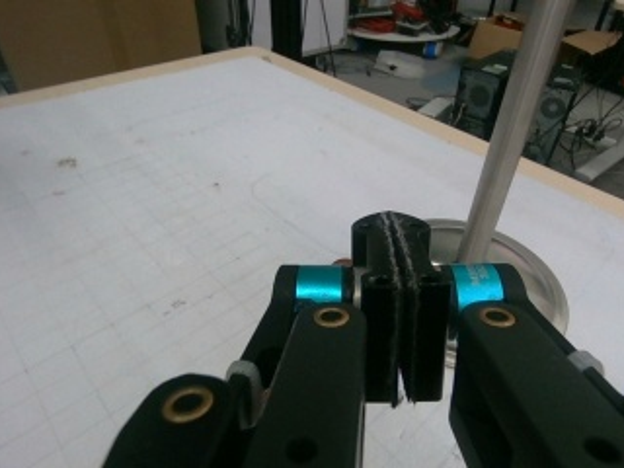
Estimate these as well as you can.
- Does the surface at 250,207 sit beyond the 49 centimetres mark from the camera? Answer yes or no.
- no
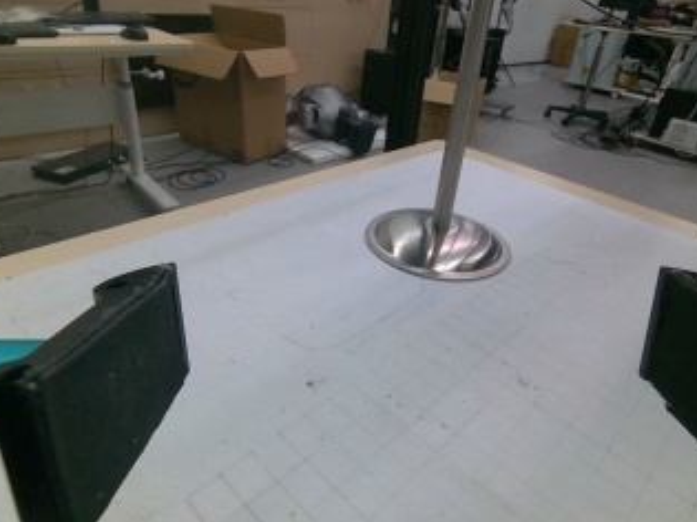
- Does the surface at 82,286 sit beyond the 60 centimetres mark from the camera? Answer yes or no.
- no
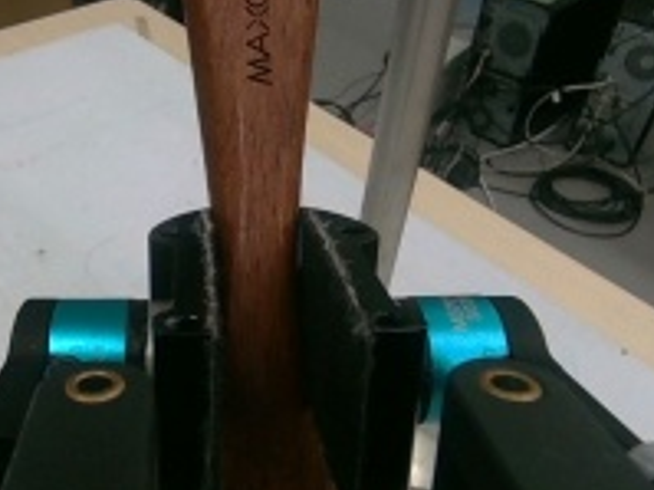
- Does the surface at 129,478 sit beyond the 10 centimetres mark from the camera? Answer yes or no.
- no
